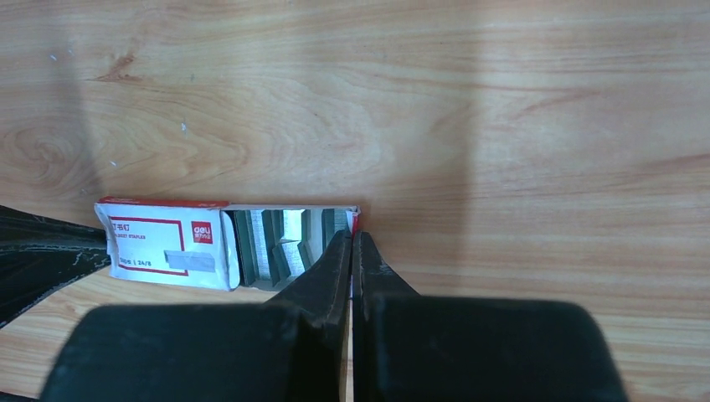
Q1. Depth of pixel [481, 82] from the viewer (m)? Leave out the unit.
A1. 0.125

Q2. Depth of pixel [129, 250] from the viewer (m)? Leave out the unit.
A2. 0.167

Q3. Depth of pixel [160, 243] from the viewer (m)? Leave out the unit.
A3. 0.162

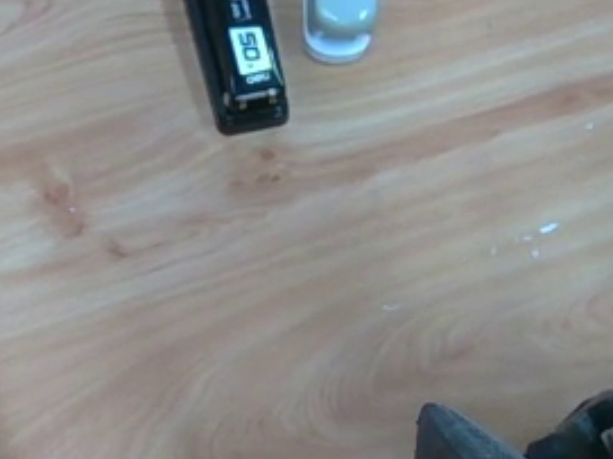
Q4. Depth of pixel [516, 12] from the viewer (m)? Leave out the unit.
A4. 0.471

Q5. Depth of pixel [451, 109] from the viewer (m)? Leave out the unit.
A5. 0.450

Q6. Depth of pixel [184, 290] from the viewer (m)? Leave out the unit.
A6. 0.407

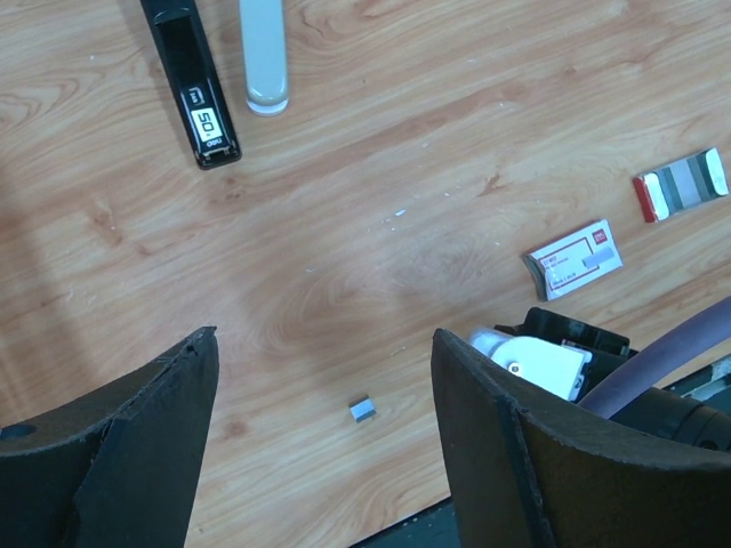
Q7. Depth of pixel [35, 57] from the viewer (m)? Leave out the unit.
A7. 0.322

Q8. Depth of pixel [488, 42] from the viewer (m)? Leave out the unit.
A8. 0.384

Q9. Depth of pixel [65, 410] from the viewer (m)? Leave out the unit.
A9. 0.081

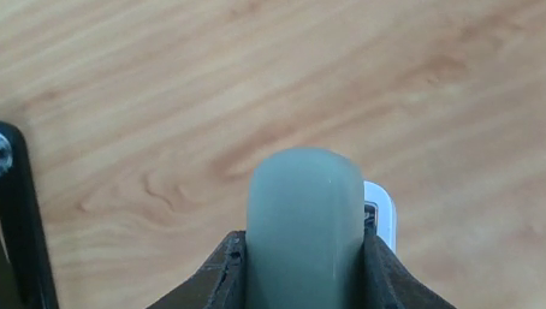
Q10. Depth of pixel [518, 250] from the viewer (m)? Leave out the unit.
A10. 0.267

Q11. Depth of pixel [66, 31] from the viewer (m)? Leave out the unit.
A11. 0.317

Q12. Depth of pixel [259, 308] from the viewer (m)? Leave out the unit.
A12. 0.121

